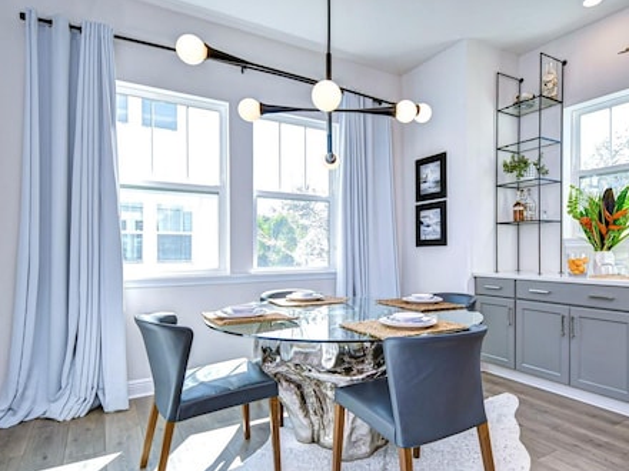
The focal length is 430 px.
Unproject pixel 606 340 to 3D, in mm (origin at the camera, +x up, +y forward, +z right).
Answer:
(-705, 2684, 1962)

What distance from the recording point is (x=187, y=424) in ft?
8.95

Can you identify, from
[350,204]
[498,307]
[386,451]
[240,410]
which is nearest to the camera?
[386,451]

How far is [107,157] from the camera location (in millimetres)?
3058

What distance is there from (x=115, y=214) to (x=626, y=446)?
3450 mm

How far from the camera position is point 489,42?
365 cm

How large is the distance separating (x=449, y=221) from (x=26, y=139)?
10.7 ft

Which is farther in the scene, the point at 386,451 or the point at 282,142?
the point at 282,142

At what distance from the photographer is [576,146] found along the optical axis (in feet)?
11.3

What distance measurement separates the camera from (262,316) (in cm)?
216

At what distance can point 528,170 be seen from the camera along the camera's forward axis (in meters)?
3.65

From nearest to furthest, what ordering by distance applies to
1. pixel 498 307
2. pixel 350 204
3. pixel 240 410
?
pixel 240 410
pixel 498 307
pixel 350 204

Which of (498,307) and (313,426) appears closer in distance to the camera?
(313,426)

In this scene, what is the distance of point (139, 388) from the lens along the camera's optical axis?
129 inches

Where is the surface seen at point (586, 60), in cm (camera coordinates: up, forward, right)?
(144, 328, 225)

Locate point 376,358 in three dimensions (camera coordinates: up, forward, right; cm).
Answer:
(-60, 207, 31)

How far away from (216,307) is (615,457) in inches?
111

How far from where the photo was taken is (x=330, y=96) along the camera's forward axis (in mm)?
1975

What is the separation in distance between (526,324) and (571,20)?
2.47m

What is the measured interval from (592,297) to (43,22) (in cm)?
413

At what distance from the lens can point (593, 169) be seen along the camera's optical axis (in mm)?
3304

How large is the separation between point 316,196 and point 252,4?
66.0 inches

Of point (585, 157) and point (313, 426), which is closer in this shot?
point (313, 426)
